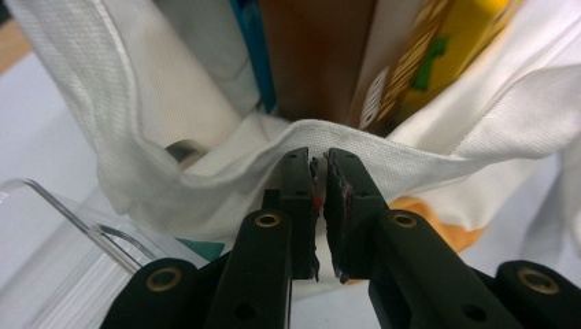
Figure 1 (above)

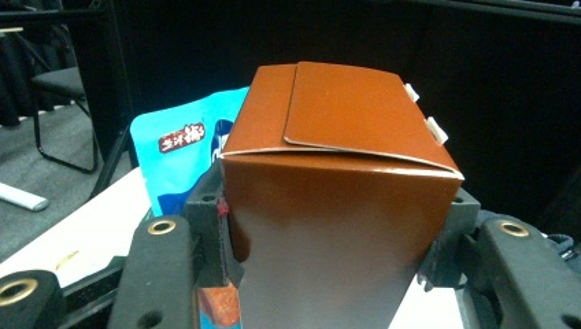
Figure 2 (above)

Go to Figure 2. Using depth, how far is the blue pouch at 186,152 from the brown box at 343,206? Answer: about 16.1 centimetres
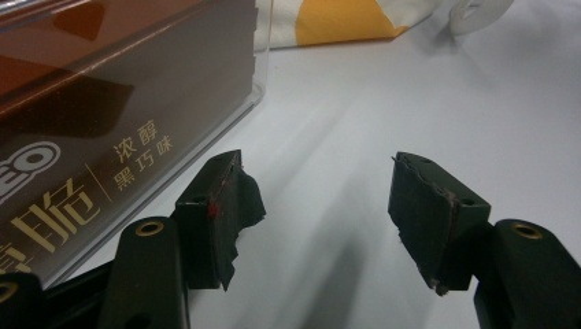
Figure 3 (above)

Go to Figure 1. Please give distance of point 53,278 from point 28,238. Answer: about 3.6 centimetres
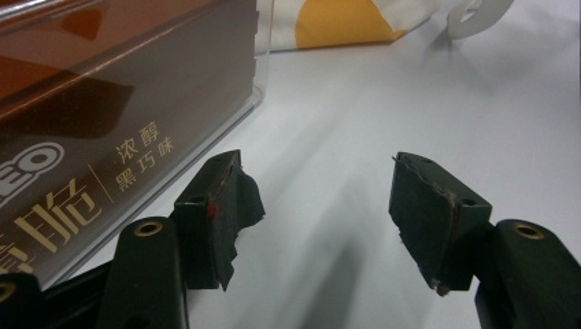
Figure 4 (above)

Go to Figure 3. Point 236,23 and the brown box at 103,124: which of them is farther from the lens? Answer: point 236,23
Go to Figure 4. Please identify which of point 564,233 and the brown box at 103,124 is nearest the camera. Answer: the brown box at 103,124
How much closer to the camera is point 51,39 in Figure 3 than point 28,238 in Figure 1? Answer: 13.1 centimetres
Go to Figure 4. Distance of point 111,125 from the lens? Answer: about 8.6 centimetres
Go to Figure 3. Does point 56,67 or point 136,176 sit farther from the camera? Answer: point 136,176
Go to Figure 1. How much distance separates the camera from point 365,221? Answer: about 7.8 centimetres
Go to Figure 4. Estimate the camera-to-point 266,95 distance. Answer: about 17.1 centimetres
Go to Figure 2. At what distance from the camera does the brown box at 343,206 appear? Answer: about 7.4 centimetres
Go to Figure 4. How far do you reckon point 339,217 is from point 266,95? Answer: about 8.2 centimetres
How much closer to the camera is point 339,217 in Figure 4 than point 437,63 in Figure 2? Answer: 75.0 centimetres
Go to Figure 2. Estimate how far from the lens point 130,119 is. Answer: about 140.7 centimetres
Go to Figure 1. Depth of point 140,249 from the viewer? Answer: about 18.8 centimetres
